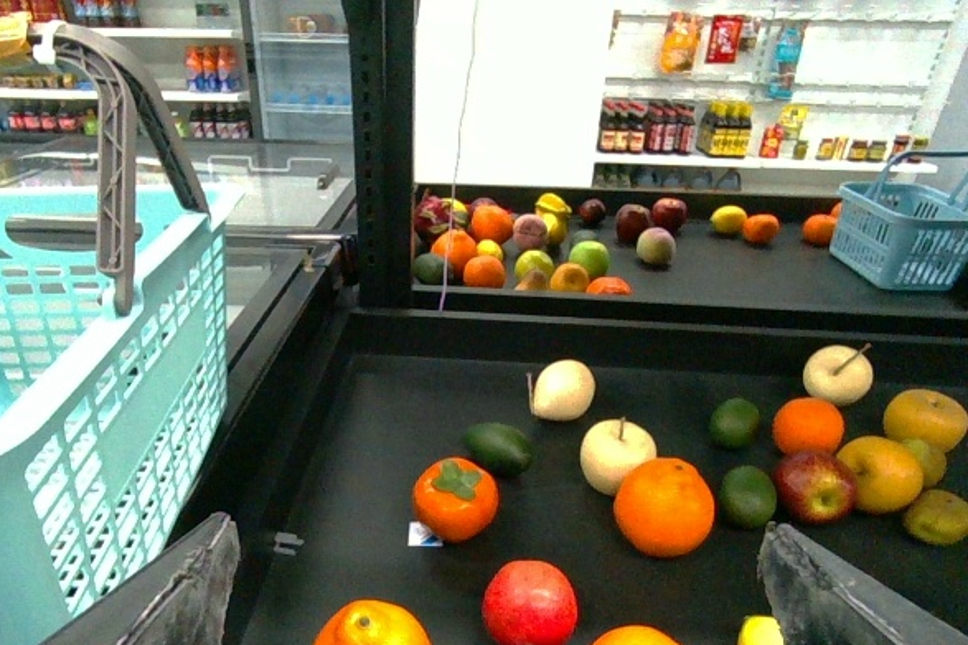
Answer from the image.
The axial distance from the jaws to the teal basket located at (63, 378) is 16.2 centimeters.
The lateral shift required before the jaws line up with the teal basket located at (63, 378) is 16.4 centimeters to the left.
